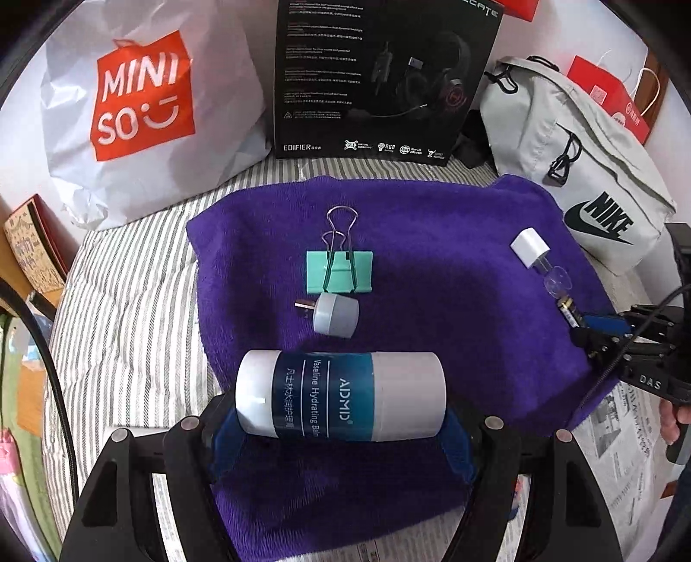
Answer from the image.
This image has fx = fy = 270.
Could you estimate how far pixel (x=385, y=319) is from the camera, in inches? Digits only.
6.5
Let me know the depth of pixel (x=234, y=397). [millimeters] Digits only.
92
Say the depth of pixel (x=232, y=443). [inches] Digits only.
3.1
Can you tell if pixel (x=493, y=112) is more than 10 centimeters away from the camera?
Yes
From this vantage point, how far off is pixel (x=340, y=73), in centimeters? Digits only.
17.6
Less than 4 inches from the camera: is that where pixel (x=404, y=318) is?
No
